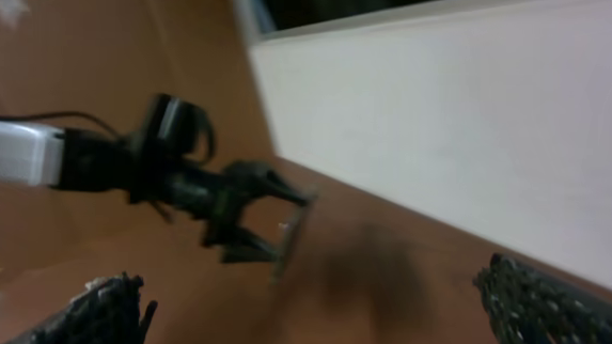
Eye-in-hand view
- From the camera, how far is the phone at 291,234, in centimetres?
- The phone at 291,234 sits 39.0 centimetres from the camera.
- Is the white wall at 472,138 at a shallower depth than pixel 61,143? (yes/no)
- no
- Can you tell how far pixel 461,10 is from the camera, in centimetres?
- From the viewpoint of this photo, pixel 461,10 is 47.1 centimetres away.
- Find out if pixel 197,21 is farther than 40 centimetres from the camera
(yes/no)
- yes
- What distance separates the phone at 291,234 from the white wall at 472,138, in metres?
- The vector from the phone at 291,234 to the white wall at 472,138 has a length of 0.325 metres.
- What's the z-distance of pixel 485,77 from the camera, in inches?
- In camera coordinates, pixel 485,77 has a depth of 18.7 inches.
